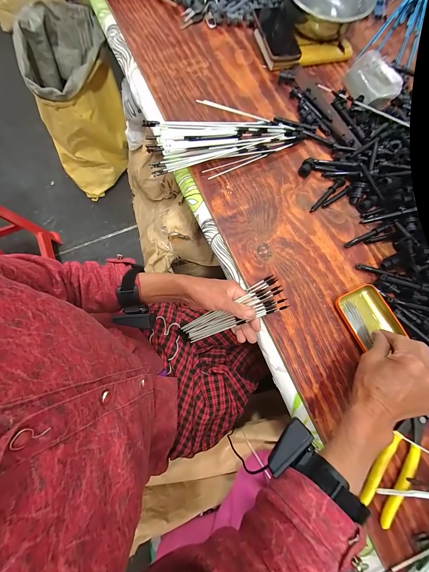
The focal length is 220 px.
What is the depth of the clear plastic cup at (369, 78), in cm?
49.6
